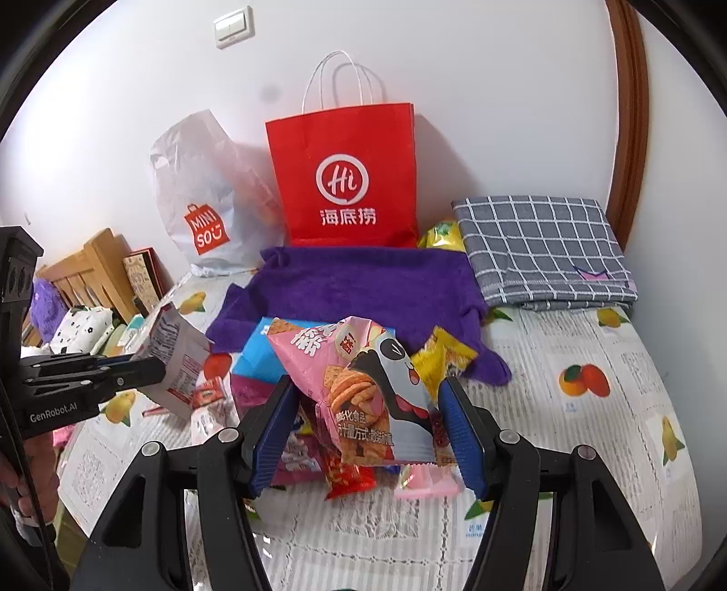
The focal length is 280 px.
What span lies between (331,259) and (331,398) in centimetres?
41.6

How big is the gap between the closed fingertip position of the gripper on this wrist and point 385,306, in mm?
271

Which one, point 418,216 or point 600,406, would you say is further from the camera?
point 418,216

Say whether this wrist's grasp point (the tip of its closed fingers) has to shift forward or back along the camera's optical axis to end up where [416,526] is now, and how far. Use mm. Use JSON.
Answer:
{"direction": "forward", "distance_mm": 47}

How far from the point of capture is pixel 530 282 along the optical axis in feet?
1.18

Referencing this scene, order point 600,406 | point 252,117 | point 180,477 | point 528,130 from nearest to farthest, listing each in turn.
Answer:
point 180,477 < point 600,406 < point 528,130 < point 252,117

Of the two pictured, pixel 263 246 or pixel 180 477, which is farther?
pixel 263 246

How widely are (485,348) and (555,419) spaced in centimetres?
11.5

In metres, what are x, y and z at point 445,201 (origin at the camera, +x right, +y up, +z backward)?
(0.149, 0.213, -0.509)

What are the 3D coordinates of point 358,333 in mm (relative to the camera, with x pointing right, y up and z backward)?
(-4, -9, -108)

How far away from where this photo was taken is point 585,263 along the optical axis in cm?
38.5

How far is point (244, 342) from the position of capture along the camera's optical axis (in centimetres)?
34.2

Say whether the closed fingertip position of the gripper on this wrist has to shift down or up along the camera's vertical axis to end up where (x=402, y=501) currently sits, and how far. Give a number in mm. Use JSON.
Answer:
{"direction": "down", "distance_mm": 126}

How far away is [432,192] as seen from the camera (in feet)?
1.64

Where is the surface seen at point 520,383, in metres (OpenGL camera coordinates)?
(0.169, -0.082, -0.276)

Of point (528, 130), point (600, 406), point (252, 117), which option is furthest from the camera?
point (252, 117)

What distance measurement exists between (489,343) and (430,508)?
8.24 inches

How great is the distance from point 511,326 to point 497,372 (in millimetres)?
96

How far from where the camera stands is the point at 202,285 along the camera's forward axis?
1.619 feet

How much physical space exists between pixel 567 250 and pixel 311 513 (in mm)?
537

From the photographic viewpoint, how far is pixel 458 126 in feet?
1.35

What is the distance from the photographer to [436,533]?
16.8cm

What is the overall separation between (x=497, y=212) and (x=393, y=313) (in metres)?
0.27

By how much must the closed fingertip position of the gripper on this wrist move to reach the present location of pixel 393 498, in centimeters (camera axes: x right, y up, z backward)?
(1.9, -12.5, -7.1)

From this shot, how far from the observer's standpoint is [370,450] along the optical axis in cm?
8.2

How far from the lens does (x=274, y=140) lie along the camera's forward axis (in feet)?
1.20

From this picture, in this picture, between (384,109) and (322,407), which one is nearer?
(322,407)
